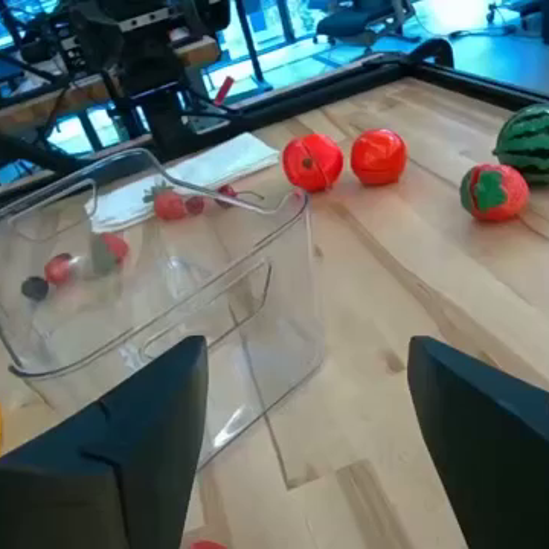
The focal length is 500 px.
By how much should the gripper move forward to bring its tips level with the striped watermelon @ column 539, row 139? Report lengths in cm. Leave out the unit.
29.9

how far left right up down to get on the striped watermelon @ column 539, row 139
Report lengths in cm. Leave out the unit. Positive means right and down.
[19.3, -1.8]

